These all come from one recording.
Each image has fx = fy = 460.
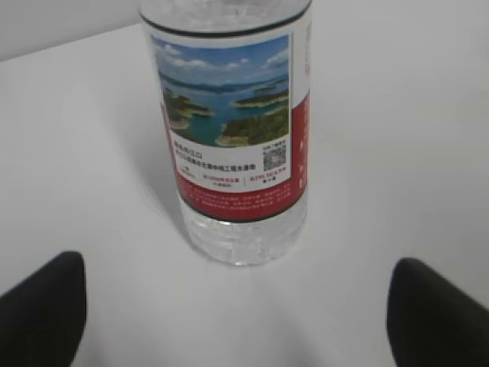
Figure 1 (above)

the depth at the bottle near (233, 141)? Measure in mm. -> That's 167 mm.
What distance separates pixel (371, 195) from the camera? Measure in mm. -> The depth is 255 mm.
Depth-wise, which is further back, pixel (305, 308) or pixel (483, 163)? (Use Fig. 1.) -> My answer is pixel (483, 163).
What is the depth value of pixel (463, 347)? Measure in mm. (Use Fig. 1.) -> Close to 89 mm.
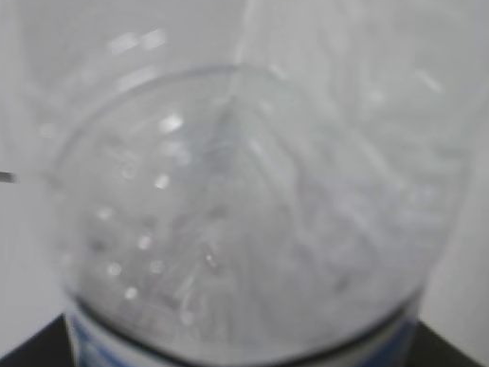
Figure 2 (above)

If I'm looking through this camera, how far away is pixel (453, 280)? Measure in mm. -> It's 279 mm away.
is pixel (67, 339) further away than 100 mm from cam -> No
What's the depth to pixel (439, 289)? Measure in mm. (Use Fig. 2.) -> It's roughly 290 mm from the lens.
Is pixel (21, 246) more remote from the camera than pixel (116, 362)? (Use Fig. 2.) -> Yes
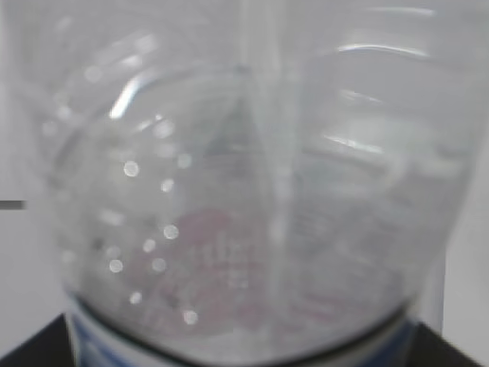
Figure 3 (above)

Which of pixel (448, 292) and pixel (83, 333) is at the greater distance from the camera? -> The farther one is pixel (448, 292).
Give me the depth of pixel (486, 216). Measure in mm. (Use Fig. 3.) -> Approximately 343 mm.
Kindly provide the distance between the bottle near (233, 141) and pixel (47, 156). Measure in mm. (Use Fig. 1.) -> Best guess: 182 mm.
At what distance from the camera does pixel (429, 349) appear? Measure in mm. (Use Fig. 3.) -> It's 82 mm away.
